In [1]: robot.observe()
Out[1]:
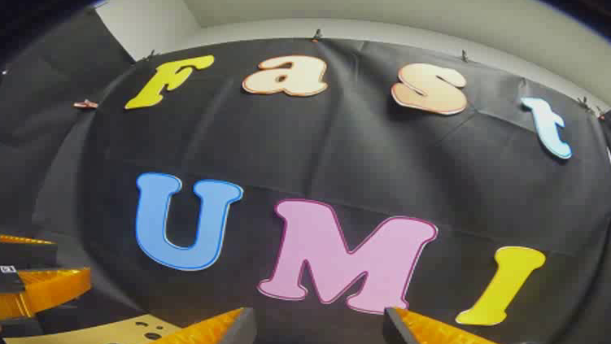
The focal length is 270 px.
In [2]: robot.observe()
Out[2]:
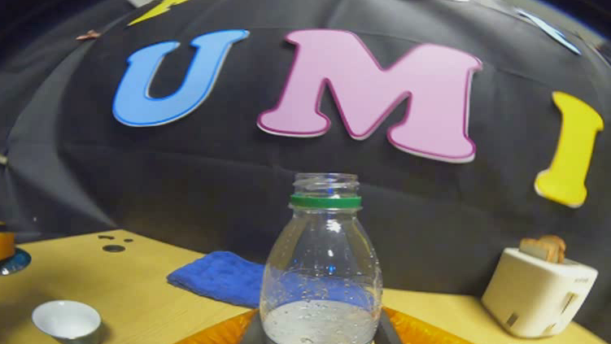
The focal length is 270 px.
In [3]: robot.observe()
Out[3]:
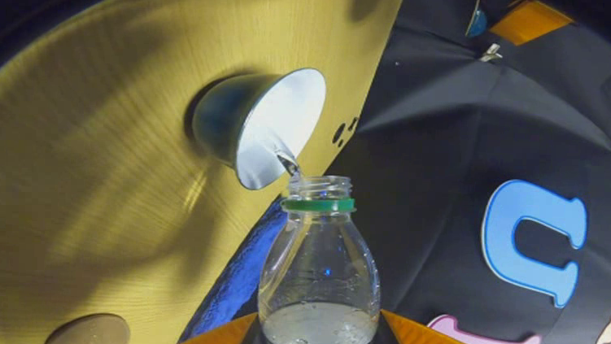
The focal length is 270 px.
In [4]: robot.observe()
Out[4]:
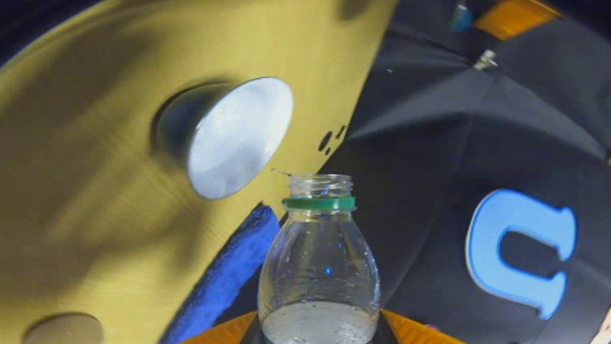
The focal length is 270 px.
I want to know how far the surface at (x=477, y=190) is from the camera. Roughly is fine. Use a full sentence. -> The scene depth at the surface at (x=477, y=190) is 62 centimetres.
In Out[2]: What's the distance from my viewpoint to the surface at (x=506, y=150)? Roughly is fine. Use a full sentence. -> From where the picture was taken, the surface at (x=506, y=150) is about 51 centimetres away.
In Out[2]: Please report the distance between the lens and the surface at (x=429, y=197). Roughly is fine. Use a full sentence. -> The photo places the surface at (x=429, y=197) at a depth of 54 centimetres.
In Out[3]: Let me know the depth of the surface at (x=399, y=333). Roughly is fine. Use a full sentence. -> In camera coordinates, the surface at (x=399, y=333) has a depth of 10 centimetres.
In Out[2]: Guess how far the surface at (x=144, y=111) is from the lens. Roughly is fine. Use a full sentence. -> The distance between the camera and the surface at (x=144, y=111) comes out to 61 centimetres.
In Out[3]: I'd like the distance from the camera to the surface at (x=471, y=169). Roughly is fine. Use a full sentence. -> The surface at (x=471, y=169) sits 62 centimetres from the camera.
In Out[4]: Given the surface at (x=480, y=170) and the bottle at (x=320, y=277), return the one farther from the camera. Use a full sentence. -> Between the surface at (x=480, y=170) and the bottle at (x=320, y=277), the more distant from the lens is the surface at (x=480, y=170).
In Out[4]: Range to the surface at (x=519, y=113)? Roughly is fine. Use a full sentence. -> Relative to the camera, the surface at (x=519, y=113) sits at a depth of 61 centimetres.
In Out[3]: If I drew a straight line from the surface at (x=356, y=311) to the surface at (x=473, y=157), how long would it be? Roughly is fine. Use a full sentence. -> distance from the surface at (x=356, y=311) to the surface at (x=473, y=157) is roughly 69 centimetres
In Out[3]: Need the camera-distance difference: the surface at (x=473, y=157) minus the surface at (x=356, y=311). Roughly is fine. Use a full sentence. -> Along the optical axis, the surface at (x=473, y=157) is offset behind the surface at (x=356, y=311) by 53 centimetres.
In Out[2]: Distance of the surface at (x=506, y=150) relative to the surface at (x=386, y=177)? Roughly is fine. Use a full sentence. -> Between the surface at (x=386, y=177) and the surface at (x=506, y=150), the distance is 31 centimetres.
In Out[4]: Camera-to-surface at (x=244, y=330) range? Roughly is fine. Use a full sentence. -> Relative to the camera, the surface at (x=244, y=330) sits at a depth of 11 centimetres.
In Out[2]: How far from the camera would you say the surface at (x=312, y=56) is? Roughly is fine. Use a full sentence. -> The surface at (x=312, y=56) sits 57 centimetres from the camera.
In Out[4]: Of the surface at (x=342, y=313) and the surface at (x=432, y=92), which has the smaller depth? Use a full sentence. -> In the comparison between the surface at (x=342, y=313) and the surface at (x=432, y=92), the closer to the camera is the surface at (x=342, y=313).
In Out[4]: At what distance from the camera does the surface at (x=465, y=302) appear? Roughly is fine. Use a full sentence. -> By my estimate, the surface at (x=465, y=302) is 44 centimetres from the camera.
